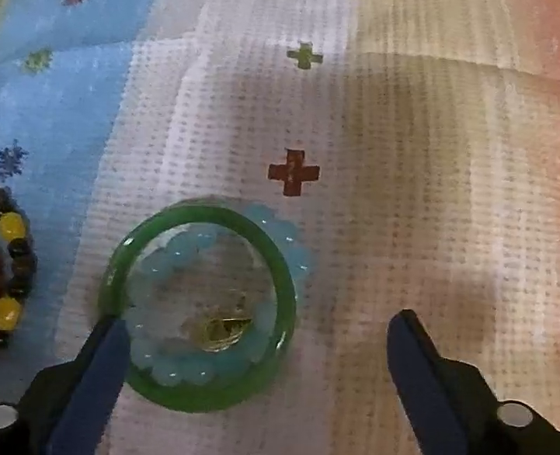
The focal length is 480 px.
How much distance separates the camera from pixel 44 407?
2.99 inches

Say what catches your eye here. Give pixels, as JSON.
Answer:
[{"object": "pale blue bead bracelet", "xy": [182, 374]}]

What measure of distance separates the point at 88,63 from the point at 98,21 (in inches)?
1.22

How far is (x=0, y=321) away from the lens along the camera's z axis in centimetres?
17.1

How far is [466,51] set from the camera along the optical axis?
0.197 meters

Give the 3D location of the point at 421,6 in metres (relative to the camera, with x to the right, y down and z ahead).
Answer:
(0.070, -0.107, 0.209)

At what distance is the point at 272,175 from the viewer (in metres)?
0.185

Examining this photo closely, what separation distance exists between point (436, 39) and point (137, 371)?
0.621 feet

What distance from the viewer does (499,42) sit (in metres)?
0.198

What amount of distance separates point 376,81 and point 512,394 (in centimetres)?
13.7

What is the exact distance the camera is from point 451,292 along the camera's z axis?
6.40 inches

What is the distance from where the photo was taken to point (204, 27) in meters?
0.216

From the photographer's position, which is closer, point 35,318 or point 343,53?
point 35,318

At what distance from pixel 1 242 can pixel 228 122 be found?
115mm

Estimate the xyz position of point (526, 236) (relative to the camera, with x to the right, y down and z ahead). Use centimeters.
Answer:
(9.5, 0.4, 16.6)

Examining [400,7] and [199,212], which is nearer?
[199,212]

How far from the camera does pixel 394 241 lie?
0.560ft

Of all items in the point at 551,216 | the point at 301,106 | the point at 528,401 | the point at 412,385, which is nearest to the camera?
the point at 412,385
